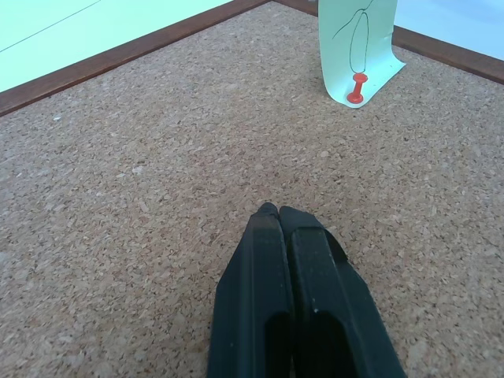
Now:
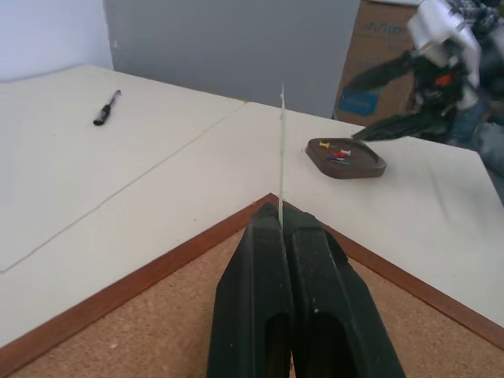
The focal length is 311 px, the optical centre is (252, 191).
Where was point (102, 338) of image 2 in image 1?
[45, 113]
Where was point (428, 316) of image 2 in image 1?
[474, 88]
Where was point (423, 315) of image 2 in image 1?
[466, 87]
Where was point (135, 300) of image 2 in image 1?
[89, 81]
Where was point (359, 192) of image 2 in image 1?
out of view
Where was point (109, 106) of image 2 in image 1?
out of view
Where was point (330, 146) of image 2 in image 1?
out of view
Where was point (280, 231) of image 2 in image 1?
on the gripper
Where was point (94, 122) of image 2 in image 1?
out of view
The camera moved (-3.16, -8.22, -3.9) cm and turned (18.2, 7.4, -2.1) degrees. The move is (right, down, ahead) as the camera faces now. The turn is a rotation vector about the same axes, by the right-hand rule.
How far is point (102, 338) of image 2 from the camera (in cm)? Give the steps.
Match in image 1: (45, 113)
Lens distortion: small
With the camera's turn undone = (45, 113) rotated by (-18.2, -7.4, 2.1) degrees = (-9, 202)
Disparity in y = 202 - 338 = -136 px
Pixels from centre = 202 - 191 = 11 px
Depth = (focal length · move down - pixels from centre · move ahead) / disparity = (311 · (-8.22) - 11 · (-3.9)) / (-136) = (-2556.42 - (-42.9)) / (-136) = -2513.52 / (-136) = 18.5 cm
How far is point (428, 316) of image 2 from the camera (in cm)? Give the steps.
Match in image 1: (474, 88)
Lens distortion: small
With the camera's turn undone = (474, 88) rotated by (-18.2, -7.4, 2.1) degrees = (411, 201)
Disparity in y = 201 - 316 = -115 px
Pixels from centre = 201 - 191 = 10 px
Depth = (focal length · move down - pixels from centre · move ahead) / disparity = (311 · (-8.22) - 10 · (-3.9)) / (-115) = (-2556.42 - (-39)) / (-115) = -2517.42 / (-115) = 21.9 cm
